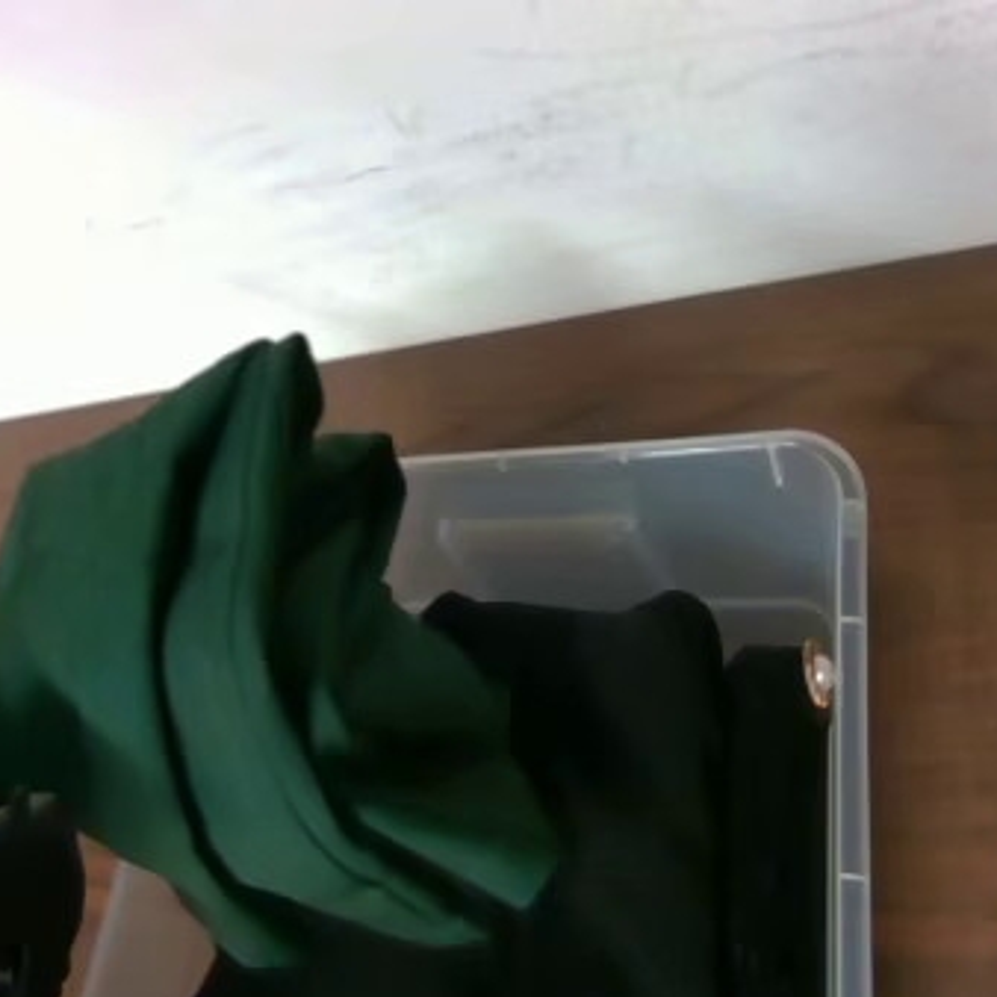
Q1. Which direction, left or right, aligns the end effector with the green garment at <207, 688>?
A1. Left

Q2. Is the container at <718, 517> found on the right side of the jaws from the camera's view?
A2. Yep

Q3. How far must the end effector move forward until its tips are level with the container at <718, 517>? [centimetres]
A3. 29.2 centimetres

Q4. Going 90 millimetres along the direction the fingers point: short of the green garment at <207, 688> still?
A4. Yep

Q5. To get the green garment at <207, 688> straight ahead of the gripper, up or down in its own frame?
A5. Down

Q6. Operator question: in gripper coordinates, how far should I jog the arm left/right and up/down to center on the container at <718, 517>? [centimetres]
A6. 6.8 centimetres right, 9.0 centimetres down

